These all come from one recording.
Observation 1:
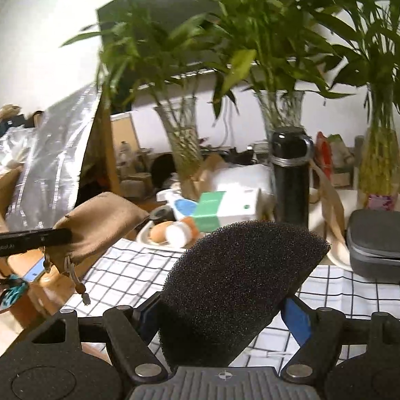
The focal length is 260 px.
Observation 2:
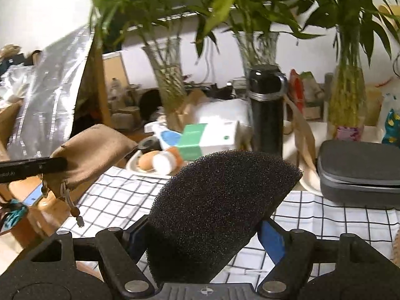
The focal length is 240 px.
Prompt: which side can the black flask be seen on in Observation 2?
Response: right

